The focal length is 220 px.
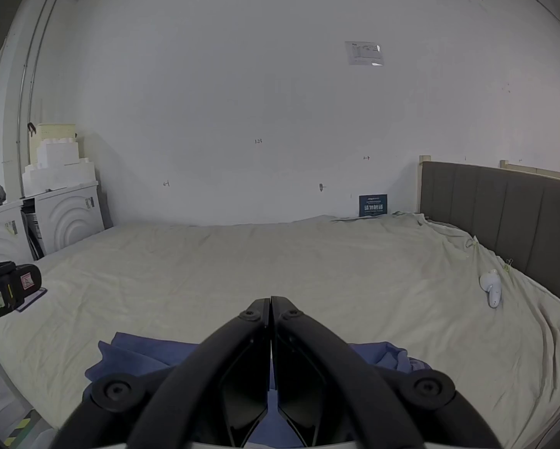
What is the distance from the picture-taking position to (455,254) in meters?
0.575

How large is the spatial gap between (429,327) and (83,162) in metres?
1.979

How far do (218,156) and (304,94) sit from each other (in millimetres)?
607

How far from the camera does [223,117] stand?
1129 mm

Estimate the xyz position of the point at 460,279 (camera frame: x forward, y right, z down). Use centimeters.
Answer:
(46.3, 49.9, 16.4)

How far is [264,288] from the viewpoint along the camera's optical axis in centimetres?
58.7

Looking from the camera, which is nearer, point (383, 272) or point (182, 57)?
point (383, 272)

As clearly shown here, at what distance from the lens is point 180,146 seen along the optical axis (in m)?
1.199

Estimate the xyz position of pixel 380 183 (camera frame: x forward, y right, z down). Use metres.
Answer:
(1.163, 0.579, -0.227)

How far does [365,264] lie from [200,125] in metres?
1.137

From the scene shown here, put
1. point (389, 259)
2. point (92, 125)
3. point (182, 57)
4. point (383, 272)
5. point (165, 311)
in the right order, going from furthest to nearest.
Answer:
1. point (92, 125)
2. point (182, 57)
3. point (389, 259)
4. point (383, 272)
5. point (165, 311)

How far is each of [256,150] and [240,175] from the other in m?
0.170

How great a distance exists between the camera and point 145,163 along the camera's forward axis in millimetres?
1253

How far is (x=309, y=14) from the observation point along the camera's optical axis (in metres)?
0.880

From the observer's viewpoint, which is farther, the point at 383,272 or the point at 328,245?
the point at 328,245

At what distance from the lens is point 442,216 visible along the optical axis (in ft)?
2.742

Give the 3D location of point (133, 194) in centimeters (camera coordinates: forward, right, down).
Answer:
(132.8, -105.0, -19.4)

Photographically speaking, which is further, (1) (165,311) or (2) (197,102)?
(2) (197,102)

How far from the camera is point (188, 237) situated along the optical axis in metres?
1.019

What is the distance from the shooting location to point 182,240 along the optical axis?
97.6 cm

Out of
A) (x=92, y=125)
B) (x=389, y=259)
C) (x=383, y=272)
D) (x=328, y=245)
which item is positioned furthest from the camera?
(x=92, y=125)

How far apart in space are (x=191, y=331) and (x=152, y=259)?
18.97 inches

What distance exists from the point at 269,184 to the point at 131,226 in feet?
3.160
